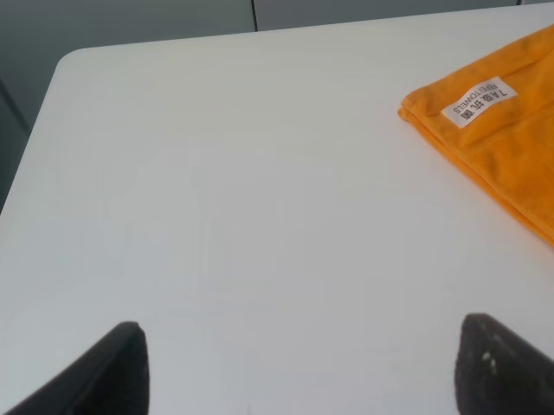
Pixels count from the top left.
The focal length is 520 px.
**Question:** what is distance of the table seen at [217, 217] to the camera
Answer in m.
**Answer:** 0.475 metres

